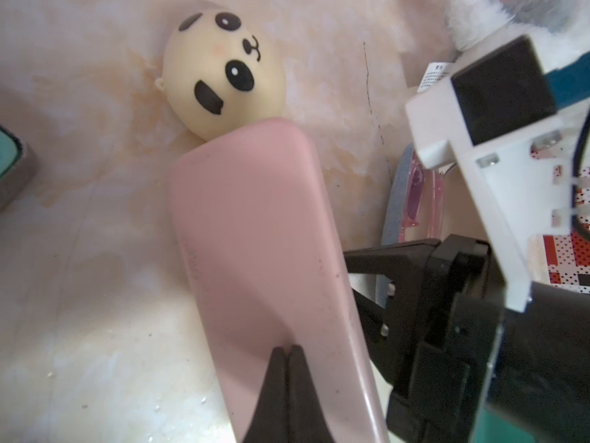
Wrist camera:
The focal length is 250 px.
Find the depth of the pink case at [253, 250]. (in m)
Around 0.092 m
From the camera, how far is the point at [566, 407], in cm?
Around 8.7 cm
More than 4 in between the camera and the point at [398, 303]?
Yes
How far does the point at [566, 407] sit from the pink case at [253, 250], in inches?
Around 4.6 in
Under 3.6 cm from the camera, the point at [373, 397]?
No
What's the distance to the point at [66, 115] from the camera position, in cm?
Around 11.6 cm
